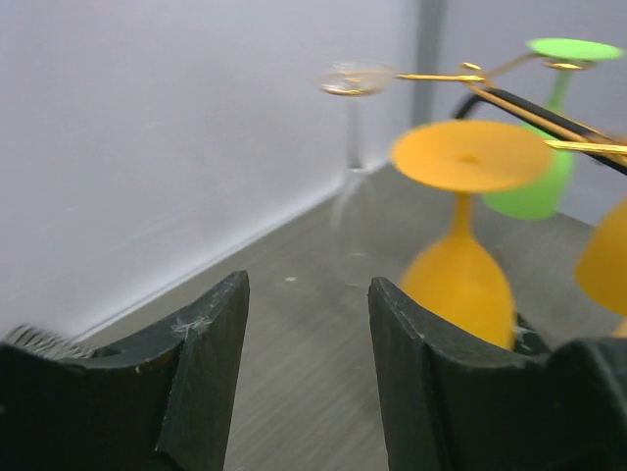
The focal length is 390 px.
How far to go forward till I'm level with the stem located at (560, 85)?
A: 27 centimeters B: 46 centimeters C: 16 centimeters
A
Gripper needs to go left or right to reach the stem located at (560, 85)?
A: right B: left
A
